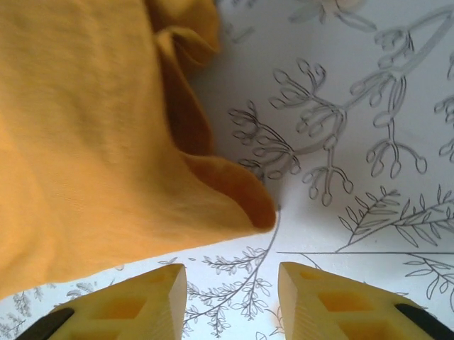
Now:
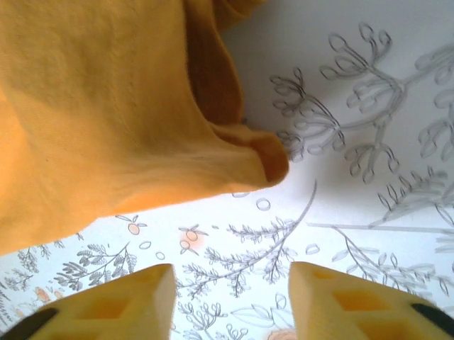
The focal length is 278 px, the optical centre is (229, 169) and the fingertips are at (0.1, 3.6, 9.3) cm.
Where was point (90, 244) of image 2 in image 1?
[79, 283]
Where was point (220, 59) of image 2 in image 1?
[189, 101]
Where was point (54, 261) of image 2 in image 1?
[46, 302]
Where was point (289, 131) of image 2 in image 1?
[250, 159]
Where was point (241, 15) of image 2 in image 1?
[202, 64]
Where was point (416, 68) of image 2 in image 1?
[351, 94]
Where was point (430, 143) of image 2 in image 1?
[377, 162]
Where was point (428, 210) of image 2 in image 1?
[390, 231]
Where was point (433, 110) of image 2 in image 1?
[373, 130]
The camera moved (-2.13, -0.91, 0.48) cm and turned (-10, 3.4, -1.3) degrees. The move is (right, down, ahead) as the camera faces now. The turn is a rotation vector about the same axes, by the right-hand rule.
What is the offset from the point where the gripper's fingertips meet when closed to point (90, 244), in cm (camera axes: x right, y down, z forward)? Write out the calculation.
In image 1: (79, 283)
Lens distortion: small
Without the rotation = (79, 283) rotated by (10, -3.4, 1.3) degrees = (64, 229)
Parallax in x = 64 − 90 = -26 px
Pixels from centre = 64 − 229 = -165 px
Depth = (focal length × move right − pixels from centre × move ahead) / parallax = (278 × (-2.13) − (-165) × 0.48) / (-26) = (-592.14 − (-79.2)) / (-26) = -512.94 / (-26) = 19.7 cm
Right of the camera = (x − centre x) × depth / focal length = (90 − 229) × 19.7 / 278 = -9.8 cm
Down from the camera = (y − centre y) × depth / focal length = (244 − 169) × 19.7 / 278 = 5.3 cm
From the fingertips = (right, down, depth) − fingertips = (-9.8, 5.3, 19.7) − (0.1, 3.6, 9.3) = (-9.9, 1.7, 10.4) cm
Would the fingertips close on that exact spot? no
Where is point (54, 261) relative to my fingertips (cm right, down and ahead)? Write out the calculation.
In image 1: (46, 302)
Lens distortion: small
Without the rotation = (46, 302) rotated by (10, -3.4, 1.3) degrees = (32, 246)
Parallax in x = 32 − 54 = -22 px
Pixels from centre = 32 − 229 = -197 px
Depth = (focal length × move right − pixels from centre × move ahead) / parallax = (278 × (-2.13) − (-197) × 0.48) / (-22) = (-592.14 − (-94.56)) / (-22) = -497.58 / (-22) = 22.6 cm
Right of the camera ≈ -14.4 cm
Down from the camera ≈ 7.5 cm
From the fingertips = (right, down, depth) − fingertips = (-14.4, 7.5, 22.6) − (0.1, 3.6, 9.3) = (-14.5, 3.9, 13.3) cm
Would the fingertips close on that exact spot? no
